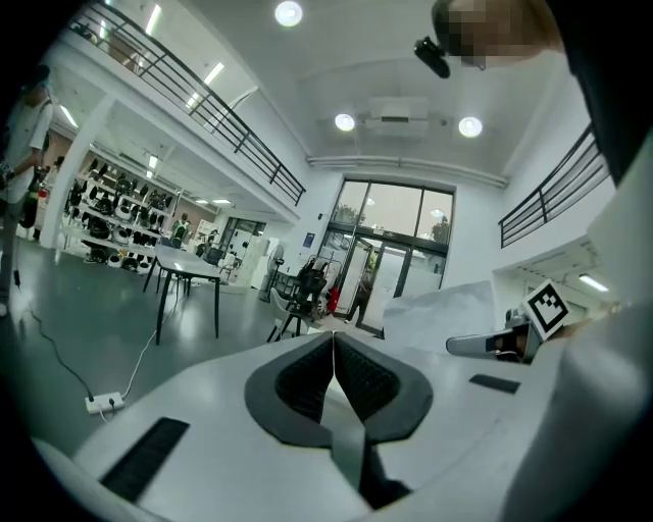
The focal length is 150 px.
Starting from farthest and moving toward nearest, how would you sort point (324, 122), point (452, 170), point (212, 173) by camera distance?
1. point (324, 122)
2. point (452, 170)
3. point (212, 173)

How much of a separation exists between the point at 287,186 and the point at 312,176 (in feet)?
4.18

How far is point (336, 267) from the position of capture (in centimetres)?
400.9

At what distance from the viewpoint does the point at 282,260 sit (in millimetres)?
3650

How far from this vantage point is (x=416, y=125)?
2.74 metres

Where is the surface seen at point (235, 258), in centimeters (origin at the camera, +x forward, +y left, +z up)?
(540.6, 366.6, -0.1)

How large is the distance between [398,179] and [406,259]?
8.006 ft

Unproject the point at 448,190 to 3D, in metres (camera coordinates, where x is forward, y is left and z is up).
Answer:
(3.605, -3.426, 1.985)

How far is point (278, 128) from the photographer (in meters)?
3.40

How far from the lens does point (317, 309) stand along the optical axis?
12.043 ft

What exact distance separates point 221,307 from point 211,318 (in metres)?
0.54

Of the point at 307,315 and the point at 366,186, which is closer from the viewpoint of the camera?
the point at 307,315

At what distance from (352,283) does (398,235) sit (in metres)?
1.80

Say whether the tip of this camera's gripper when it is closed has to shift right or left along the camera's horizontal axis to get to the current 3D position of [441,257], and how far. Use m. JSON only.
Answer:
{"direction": "right", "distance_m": 2.827}

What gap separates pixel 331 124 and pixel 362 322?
5939mm

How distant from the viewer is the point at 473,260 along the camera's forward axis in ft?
9.33

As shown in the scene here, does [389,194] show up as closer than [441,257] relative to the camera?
No

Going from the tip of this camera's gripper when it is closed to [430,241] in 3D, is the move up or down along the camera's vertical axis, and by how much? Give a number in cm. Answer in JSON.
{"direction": "up", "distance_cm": 50.1}

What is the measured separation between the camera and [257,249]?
4.63 m

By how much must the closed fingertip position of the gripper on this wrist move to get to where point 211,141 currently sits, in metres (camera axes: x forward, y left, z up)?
(1.867, 2.162, 2.194)

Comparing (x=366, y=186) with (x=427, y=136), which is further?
(x=366, y=186)

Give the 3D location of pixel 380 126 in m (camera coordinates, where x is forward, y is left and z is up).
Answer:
(3.189, -1.301, 3.439)

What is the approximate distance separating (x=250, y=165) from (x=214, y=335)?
11.833 ft

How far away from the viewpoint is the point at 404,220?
398.2 cm

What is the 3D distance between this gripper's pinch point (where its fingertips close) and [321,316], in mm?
3851

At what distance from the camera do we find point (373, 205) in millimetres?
4424

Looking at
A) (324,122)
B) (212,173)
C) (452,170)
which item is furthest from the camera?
(324,122)
